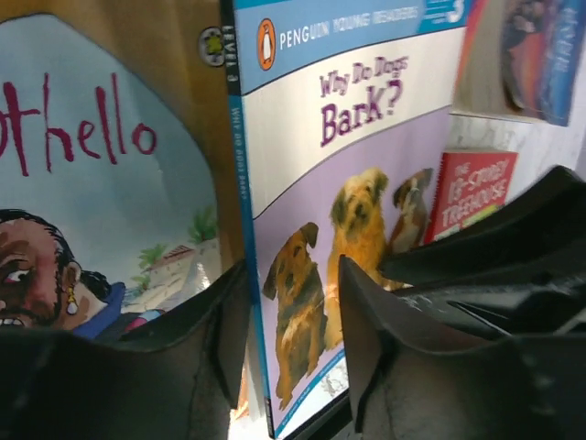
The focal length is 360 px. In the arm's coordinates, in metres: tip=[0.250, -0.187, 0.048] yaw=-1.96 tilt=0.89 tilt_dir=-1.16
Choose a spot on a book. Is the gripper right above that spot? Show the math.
Book: pixel (341, 115)
Going straight down, the gripper lands at: (278, 259)
Gap right in the picture ≈ 0.031 m
Gap up in the picture ≈ 0.060 m
Picture right, in the arm's axes = (cos(yaw), sin(yaw)) = (cos(-1.96), sin(-1.96)) = (-0.379, -0.925)
Picture up, in the arm's axes = (-sin(yaw), cos(yaw)) = (0.925, -0.379)
Move = gap right · picture right + gap up · picture up = 0.031 · (-0.379, -0.925) + 0.060 · (0.925, -0.379) = (0.044, -0.051) m
Target = tip + move = (0.250, -0.187) + (0.044, -0.051) = (0.294, -0.238) m
Length of the move = √(0.044² + (-0.051)²) = 0.067 m
Lined up (within 0.02 m)? 0.067 ≥ 0.02, so no
